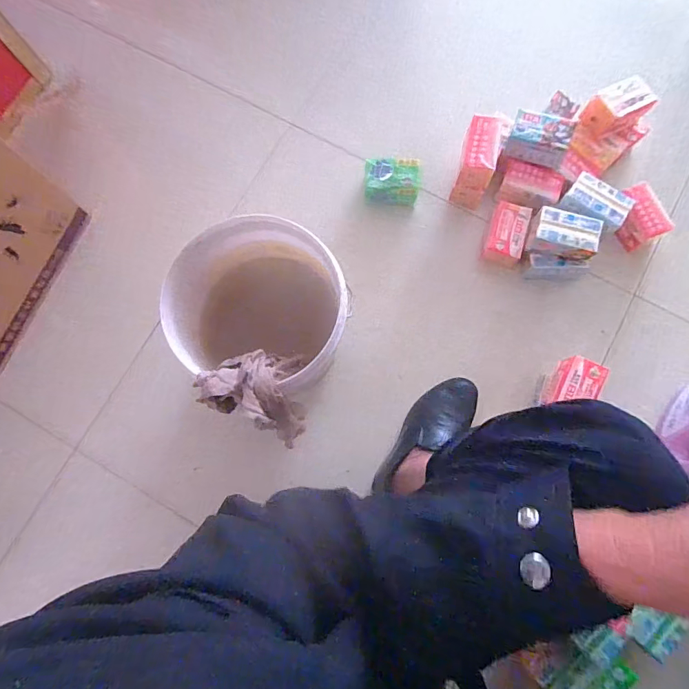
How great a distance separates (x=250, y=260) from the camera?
2.408ft

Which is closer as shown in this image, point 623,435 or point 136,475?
point 623,435

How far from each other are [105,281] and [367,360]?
1.808 feet

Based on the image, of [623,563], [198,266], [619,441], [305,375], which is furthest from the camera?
[198,266]

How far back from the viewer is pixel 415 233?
910 mm

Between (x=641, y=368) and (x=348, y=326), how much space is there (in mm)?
602

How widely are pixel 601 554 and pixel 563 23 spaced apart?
1.255 metres

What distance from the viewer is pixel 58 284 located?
87.3cm

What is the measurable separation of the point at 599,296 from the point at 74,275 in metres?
1.051

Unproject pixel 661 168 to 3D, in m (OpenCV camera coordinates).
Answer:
(0.644, -0.358, 0.888)

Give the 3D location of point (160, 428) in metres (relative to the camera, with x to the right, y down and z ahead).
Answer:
(-0.364, 0.167, 0.863)

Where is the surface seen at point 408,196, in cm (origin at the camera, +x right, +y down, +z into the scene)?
(12.7, -29.2, 86.2)

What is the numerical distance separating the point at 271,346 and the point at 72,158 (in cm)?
67.8

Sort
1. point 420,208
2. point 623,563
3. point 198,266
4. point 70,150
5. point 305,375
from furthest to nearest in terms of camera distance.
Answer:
point 70,150
point 420,208
point 198,266
point 305,375
point 623,563

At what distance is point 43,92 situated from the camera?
0.939 meters

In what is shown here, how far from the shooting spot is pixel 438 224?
0.911 meters

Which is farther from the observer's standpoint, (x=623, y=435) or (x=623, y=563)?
(x=623, y=435)

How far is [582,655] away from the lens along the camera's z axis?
1.985 ft

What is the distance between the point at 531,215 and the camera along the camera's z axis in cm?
83.8

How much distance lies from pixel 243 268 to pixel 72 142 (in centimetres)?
61.7

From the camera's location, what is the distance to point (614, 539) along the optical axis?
0.222 metres

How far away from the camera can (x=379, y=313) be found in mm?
920

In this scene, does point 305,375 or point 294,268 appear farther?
point 294,268
